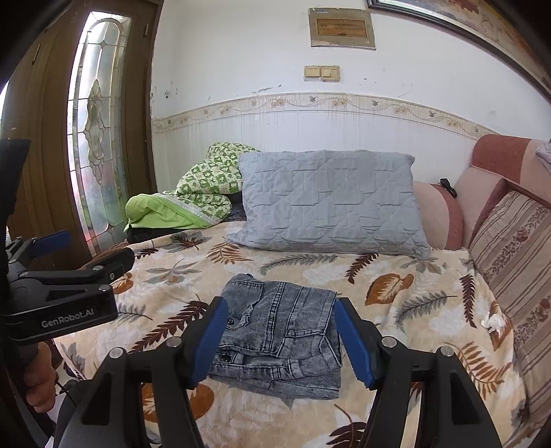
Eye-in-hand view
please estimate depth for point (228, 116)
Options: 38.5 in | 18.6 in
38.5 in
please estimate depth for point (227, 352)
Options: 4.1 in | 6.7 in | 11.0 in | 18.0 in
11.0 in
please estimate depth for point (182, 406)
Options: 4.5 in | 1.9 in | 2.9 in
1.9 in
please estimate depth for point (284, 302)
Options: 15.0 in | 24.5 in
15.0 in
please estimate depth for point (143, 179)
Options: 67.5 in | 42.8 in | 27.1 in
42.8 in
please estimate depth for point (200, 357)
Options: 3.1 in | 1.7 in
3.1 in
